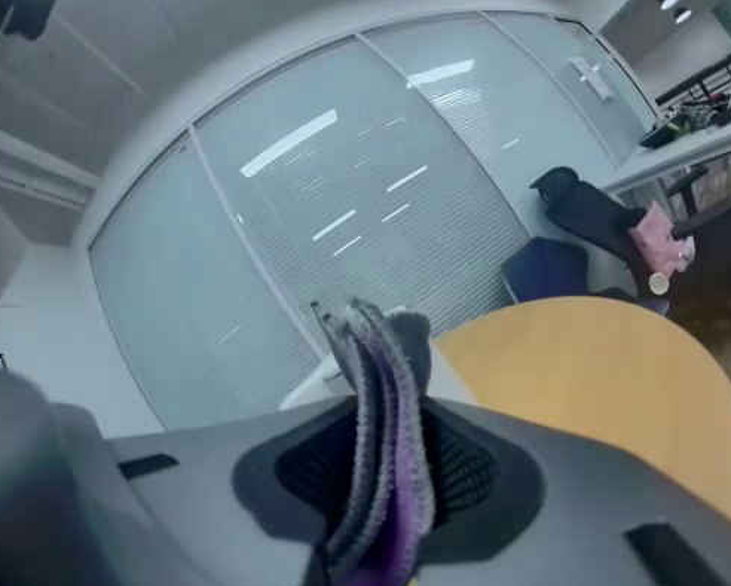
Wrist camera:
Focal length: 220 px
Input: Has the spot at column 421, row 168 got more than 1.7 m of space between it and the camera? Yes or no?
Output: no
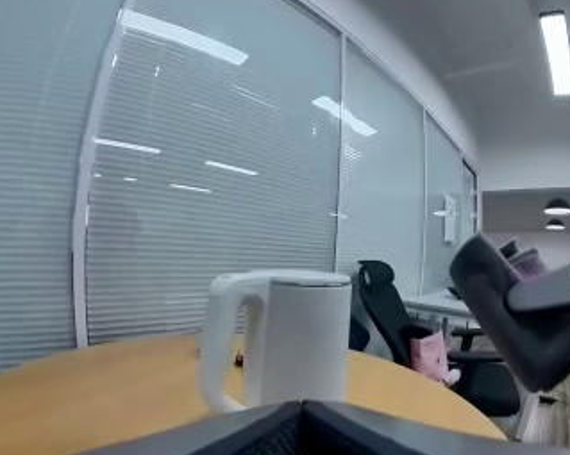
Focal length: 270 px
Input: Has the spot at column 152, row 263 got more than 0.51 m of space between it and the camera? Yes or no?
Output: yes
